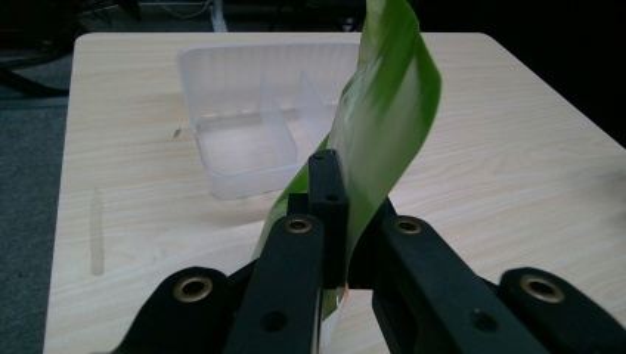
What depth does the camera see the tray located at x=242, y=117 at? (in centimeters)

In camera coordinates, the tray located at x=242, y=117 has a depth of 40.2 cm.

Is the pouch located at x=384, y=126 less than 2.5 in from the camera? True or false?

False

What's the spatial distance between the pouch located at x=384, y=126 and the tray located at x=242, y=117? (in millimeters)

The pouch located at x=384, y=126 and the tray located at x=242, y=117 are 341 mm apart.

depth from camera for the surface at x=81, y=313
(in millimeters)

Along the camera's viewing axis, the surface at x=81, y=313 is 241 mm out.

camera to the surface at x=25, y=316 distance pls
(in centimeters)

In this image, the depth of the surface at x=25, y=316 is roughly 74.9 cm.

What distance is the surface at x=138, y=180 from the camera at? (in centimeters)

The camera sees the surface at x=138, y=180 at a depth of 32.1 cm.

